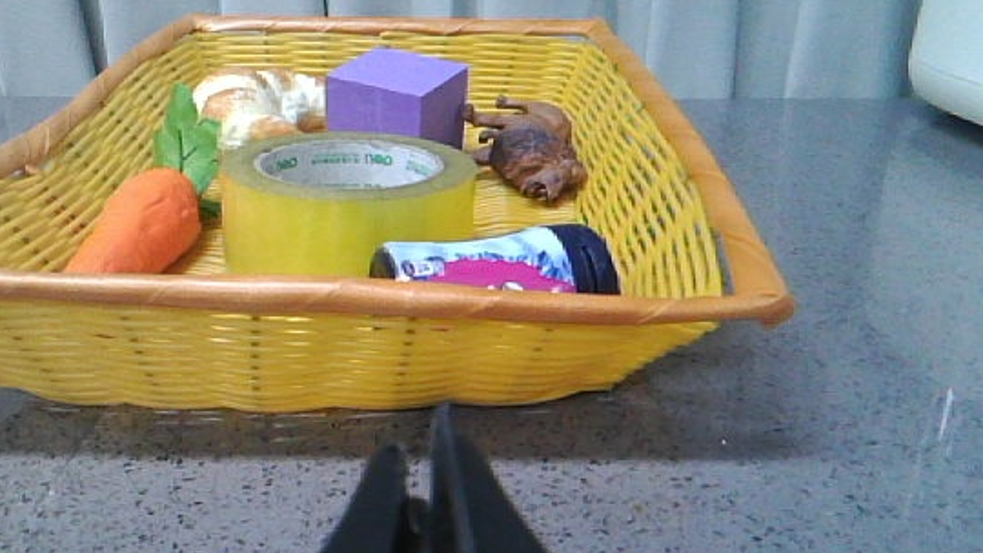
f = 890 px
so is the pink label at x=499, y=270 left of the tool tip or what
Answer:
no
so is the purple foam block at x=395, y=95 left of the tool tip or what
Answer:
yes
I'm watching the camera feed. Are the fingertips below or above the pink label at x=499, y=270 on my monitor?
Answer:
below
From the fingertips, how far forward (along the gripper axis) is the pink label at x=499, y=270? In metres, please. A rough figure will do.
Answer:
around 0.18 m
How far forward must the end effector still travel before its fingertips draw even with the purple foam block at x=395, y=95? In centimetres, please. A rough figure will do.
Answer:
around 37 cm
